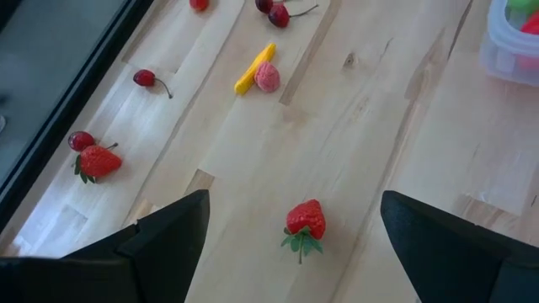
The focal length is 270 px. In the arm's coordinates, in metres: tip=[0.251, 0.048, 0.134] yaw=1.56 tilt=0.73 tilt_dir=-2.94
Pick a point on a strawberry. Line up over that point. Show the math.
Strawberry: pixel (305, 220)
Where the gripper would land: (311, 228)
Error right in the image ≈ -0.005 m
Error up in the image ≈ 0.006 m
Image right, in the arm's axes = (cos(yaw), sin(yaw)) = (cos(1.56), sin(1.56)) = (0.011, 1.000)
Image up, in the arm's axes = (-sin(yaw), cos(yaw)) = (-1.000, 0.011)
Move = error right · image right + error up · image up = -0.005 · (0.011, 1.000) + 0.006 · (-1.000, 0.011) = (-0.006, -0.005) m
Goal = tip + move = (0.251, 0.048) + (-0.006, -0.005) = (0.245, 0.043) m
Length of the move = √((-0.006)² + (-0.005)²) = 0.008 m
Lined up before moving (within 0.02 m)? 0.008 < 0.02, so yes
